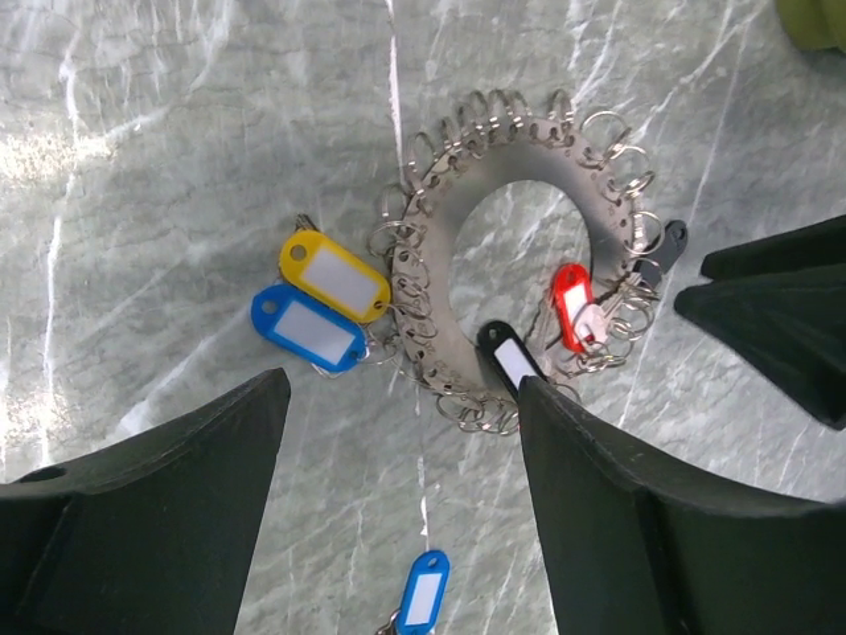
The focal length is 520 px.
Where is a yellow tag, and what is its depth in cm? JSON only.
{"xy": [315, 263], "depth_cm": 19.9}
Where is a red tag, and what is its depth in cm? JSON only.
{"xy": [571, 283], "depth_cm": 26.2}
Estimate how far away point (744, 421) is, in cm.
37.5
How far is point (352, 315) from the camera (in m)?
0.212
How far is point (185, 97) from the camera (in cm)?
16.9
